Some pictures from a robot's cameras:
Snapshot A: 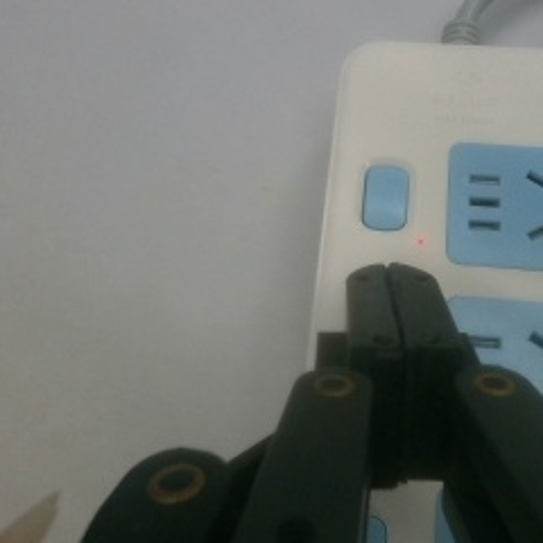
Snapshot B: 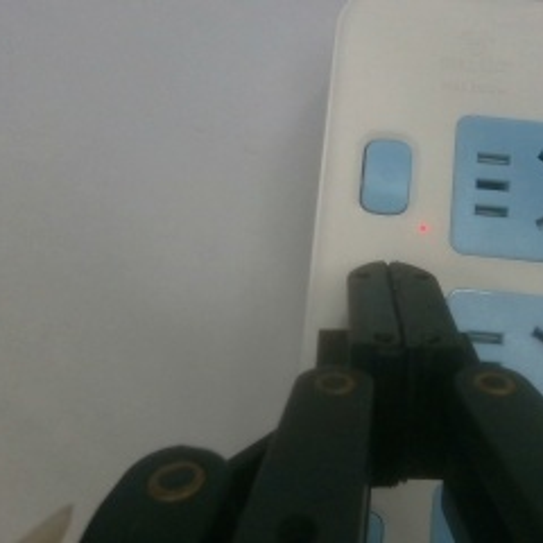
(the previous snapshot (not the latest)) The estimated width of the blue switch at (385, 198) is 1.2 cm.
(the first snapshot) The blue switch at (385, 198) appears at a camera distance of 12.7 cm.
